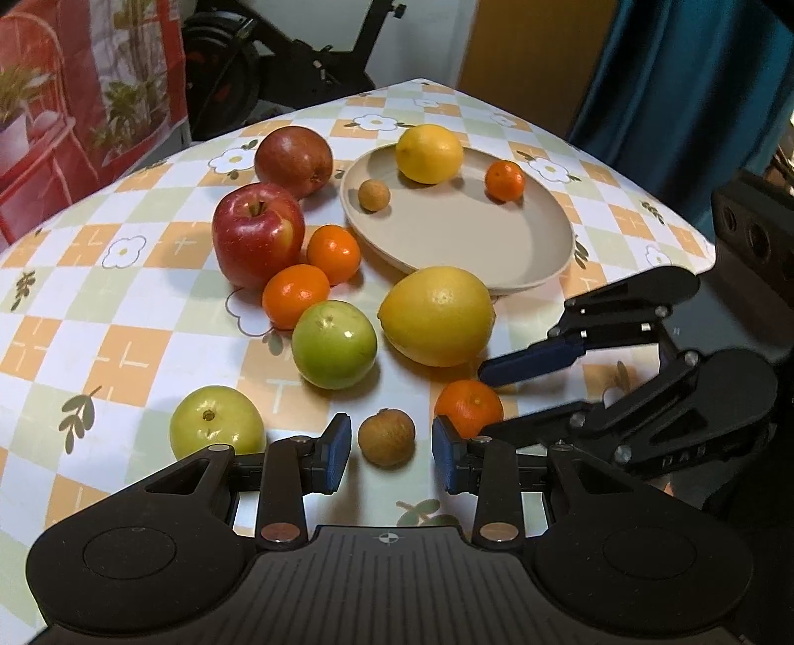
<question>Mirror this picture across its horizontal midline: is the red apple now right or left of centre?
a: right
b: left</question>
<answer>b</answer>
<question>If I pad the canvas so the red apple ends up centred, which side needs no padding, right or left?
a: right
b: left</question>
<answer>a</answer>
